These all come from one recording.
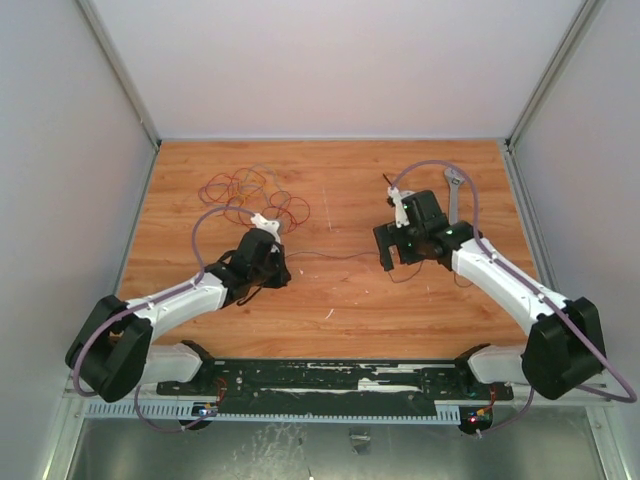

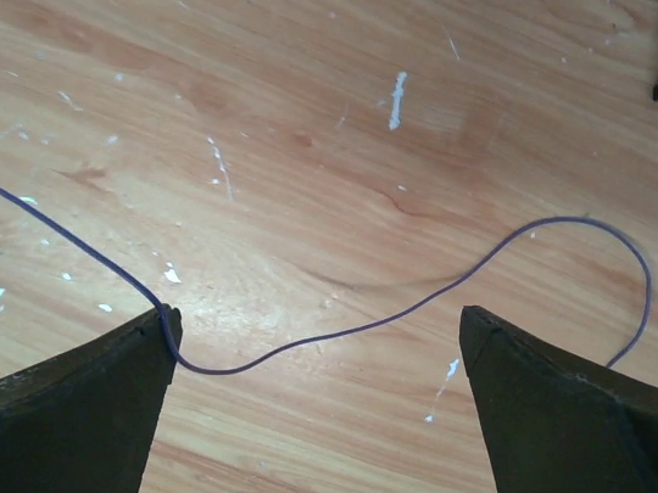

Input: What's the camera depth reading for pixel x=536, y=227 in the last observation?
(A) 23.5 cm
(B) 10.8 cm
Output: (A)
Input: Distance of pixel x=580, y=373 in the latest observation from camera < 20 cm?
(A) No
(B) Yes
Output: (B)
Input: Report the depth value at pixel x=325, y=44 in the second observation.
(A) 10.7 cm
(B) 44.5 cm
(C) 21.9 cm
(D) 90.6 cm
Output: (C)
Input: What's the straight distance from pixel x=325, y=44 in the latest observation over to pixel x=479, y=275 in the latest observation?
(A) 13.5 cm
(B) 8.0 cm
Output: (A)
